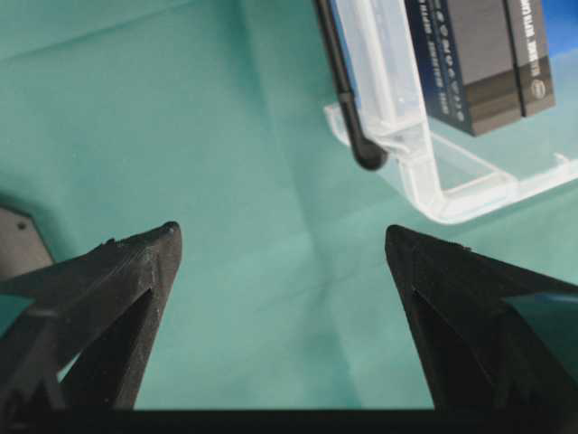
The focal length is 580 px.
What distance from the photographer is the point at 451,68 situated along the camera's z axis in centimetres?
32.8

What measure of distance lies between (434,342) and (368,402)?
0.44 meters

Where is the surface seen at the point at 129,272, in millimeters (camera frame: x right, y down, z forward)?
(-33, 13, 125)

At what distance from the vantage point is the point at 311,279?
48.0 cm

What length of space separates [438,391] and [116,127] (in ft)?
1.06

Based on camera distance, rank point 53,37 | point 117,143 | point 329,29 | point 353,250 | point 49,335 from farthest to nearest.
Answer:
point 353,250 > point 117,143 > point 53,37 > point 329,29 > point 49,335

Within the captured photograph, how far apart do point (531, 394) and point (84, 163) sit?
1.193ft

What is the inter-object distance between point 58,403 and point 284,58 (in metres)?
0.35

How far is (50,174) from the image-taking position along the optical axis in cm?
39.8

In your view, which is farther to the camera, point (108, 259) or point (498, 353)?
point (108, 259)

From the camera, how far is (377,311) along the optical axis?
508mm

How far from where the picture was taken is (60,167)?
15.67 inches

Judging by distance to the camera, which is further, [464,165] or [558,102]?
[558,102]

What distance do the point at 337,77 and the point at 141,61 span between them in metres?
0.14

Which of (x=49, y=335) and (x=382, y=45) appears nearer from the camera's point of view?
(x=49, y=335)

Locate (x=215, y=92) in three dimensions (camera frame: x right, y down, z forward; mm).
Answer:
(-45, -85, 405)

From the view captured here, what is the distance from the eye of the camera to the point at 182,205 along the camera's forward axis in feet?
1.41

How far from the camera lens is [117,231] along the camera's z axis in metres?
0.42

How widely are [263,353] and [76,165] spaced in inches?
8.68

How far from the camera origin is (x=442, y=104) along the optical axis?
0.36 m

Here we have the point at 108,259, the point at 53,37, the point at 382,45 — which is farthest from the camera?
the point at 53,37

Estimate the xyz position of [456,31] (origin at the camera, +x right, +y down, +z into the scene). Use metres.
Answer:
(0.095, -0.098, 0.310)

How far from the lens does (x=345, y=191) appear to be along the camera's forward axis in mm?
458
